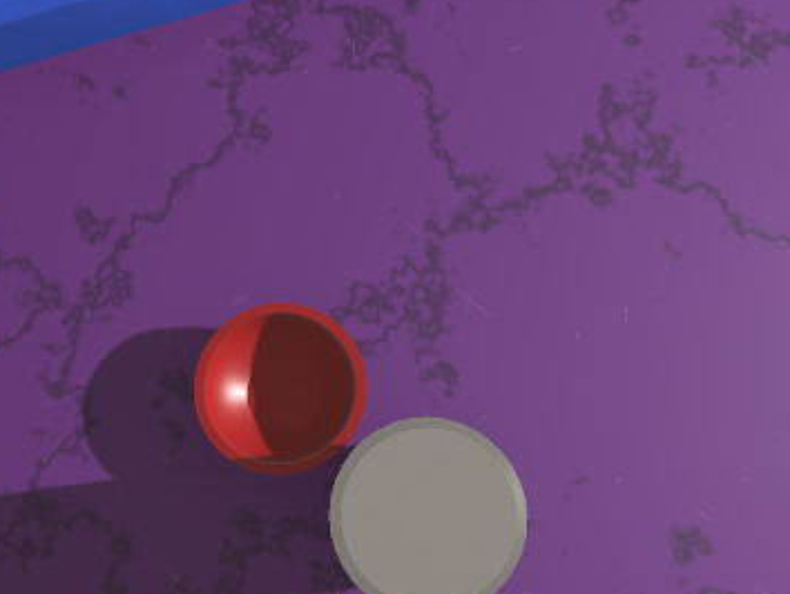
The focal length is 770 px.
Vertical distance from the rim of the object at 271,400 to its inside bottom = 1 inch
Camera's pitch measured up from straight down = 15°
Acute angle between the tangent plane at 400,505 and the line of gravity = 90°
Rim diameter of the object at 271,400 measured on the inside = 3 inches
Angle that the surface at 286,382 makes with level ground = 0°
